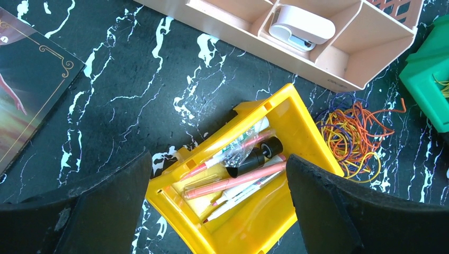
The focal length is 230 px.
Query: Toward the yellow bin at pixel [247, 230], does the book at pixel [41, 69] need to move up or down in the image?
Result: down
Query: In this image, would the yellow bin at pixel [247, 230] be right or left of the book at pixel [41, 69]?
Result: right
